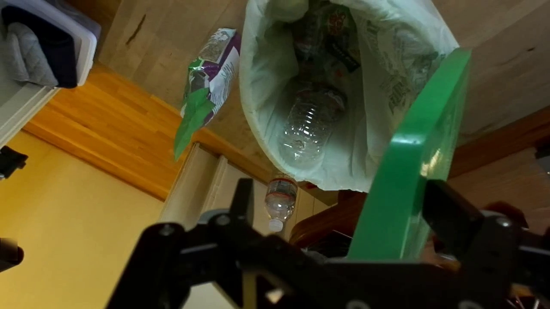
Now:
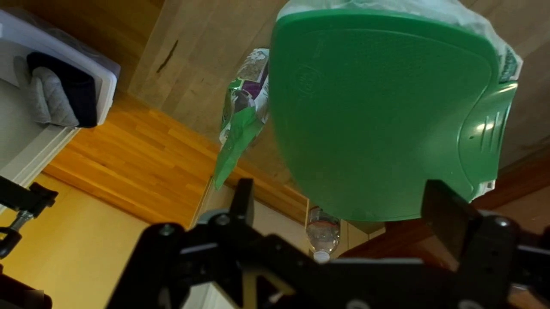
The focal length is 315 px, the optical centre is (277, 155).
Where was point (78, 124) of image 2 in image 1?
[57, 84]
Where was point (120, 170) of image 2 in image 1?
[103, 132]
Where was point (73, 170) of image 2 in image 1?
[54, 129]
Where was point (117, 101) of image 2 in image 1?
[95, 63]
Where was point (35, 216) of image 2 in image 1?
[6, 177]
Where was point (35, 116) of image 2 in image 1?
[13, 74]
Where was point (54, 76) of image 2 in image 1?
[31, 33]
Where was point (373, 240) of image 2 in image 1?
[325, 211]
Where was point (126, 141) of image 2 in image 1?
[108, 103]
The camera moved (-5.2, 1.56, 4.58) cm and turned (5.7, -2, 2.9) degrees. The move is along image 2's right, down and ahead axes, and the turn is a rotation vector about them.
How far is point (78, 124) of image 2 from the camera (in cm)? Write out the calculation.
Same point in image 1: (57, 84)
Lens distortion: small
With the camera's turn undone = (57, 84) rotated by (-5.7, 2, -2.9) degrees = (74, 128)
Parallax in x = 74 - 78 = -4 px, too small to triangulate
Depth ≈ 178.7 cm
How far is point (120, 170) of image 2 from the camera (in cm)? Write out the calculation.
Same point in image 1: (103, 132)
Lens distortion: small
With the camera's turn undone = (103, 132) rotated by (-5.7, 2, -2.9) degrees = (117, 172)
Parallax in x = 117 - 120 = -3 px, too small to triangulate
Depth ≈ 236.8 cm
